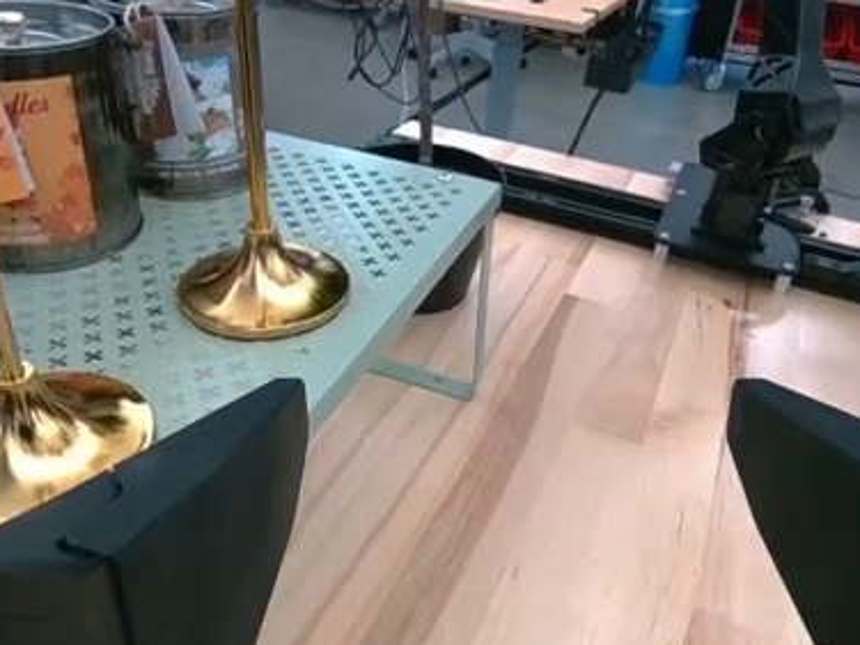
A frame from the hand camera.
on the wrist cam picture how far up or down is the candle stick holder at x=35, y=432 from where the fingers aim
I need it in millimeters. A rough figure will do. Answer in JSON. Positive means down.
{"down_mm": 50}
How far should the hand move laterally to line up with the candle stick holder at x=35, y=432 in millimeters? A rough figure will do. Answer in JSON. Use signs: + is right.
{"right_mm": -126}
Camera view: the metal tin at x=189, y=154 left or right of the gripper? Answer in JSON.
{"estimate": "left"}
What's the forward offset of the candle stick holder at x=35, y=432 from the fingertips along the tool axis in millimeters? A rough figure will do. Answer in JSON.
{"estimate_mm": 79}
